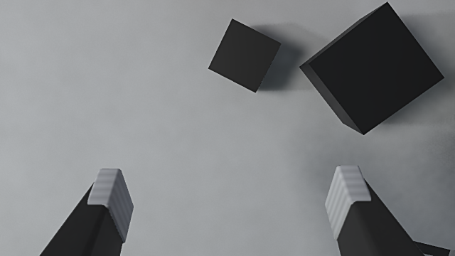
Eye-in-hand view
<question>Quick sanity check: is the cube at (371, 70) closer than 1.8 in to the end effector tips?
(1) Yes
(2) No</question>
<answer>2</answer>
<question>What lateral offset separates the block at (244, 55) from the gripper's fingertips?</question>
<answer>Right: 0.4 in</answer>
<question>What's the remaining forward stroke to pixel (39, 190)?
(1) 2.0 in
(2) 13.1 in
(3) 3.7 in
(4) 7.0 in</question>
<answer>3</answer>
